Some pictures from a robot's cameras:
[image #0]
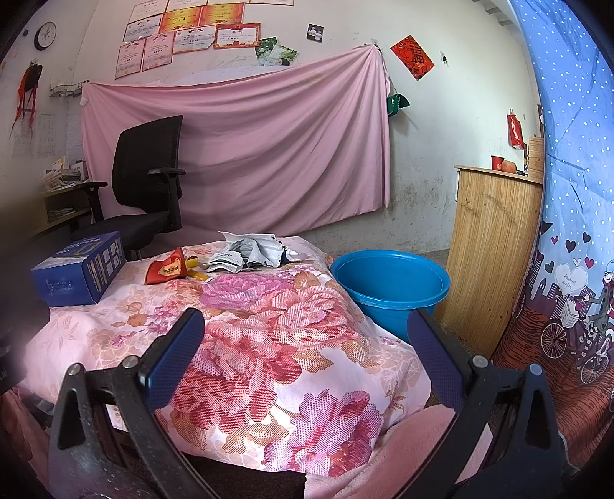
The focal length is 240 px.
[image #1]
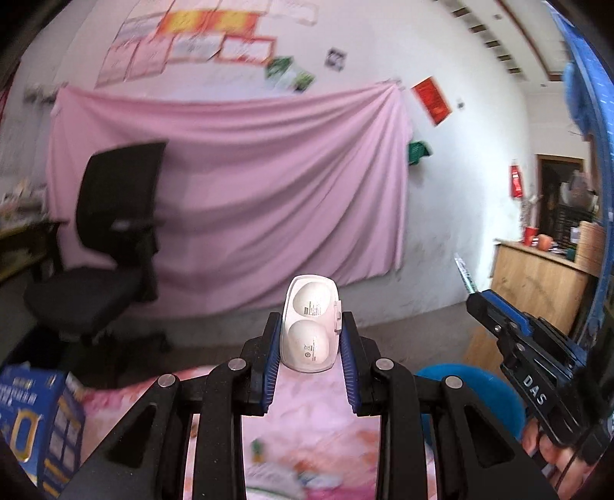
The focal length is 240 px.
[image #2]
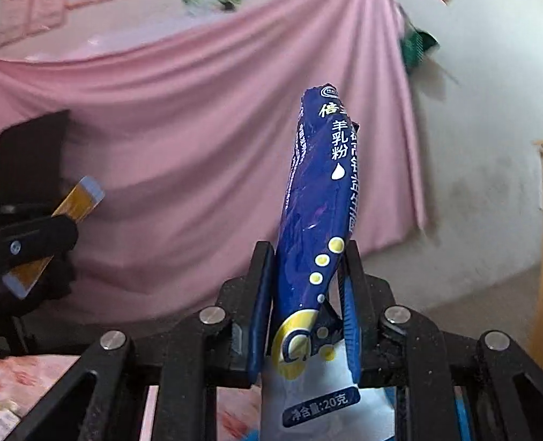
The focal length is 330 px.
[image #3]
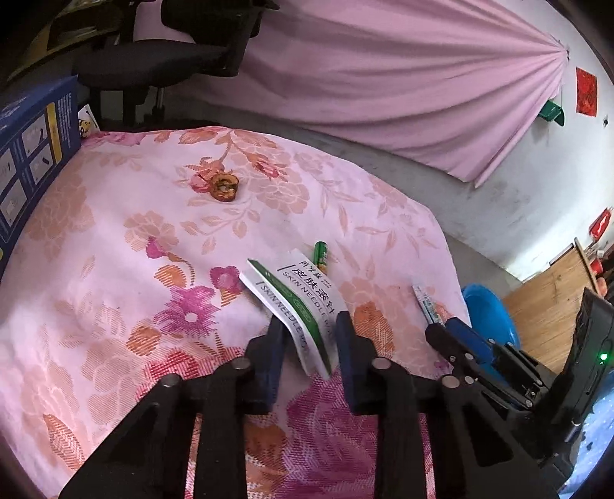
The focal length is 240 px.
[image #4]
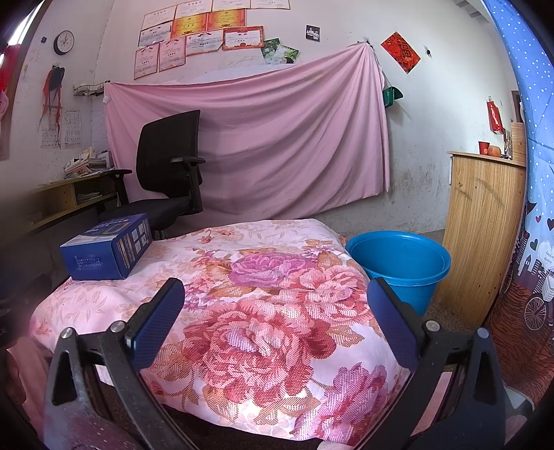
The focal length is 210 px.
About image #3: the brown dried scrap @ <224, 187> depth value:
16 cm
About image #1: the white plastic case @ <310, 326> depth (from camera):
11 cm
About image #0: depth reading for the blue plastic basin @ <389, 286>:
59 cm
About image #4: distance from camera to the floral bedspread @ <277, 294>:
24 cm
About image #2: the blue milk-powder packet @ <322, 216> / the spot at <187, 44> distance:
108 cm
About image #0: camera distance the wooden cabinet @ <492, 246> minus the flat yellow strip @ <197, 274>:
30 cm
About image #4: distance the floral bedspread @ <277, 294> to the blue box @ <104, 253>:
29 cm
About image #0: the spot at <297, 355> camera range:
19 cm
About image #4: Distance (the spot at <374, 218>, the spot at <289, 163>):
77 cm
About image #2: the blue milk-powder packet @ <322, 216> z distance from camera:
11 cm
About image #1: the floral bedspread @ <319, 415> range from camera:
26 cm
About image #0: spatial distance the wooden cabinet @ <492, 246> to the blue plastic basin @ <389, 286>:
48 cm
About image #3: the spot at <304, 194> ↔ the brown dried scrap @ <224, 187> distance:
7 cm
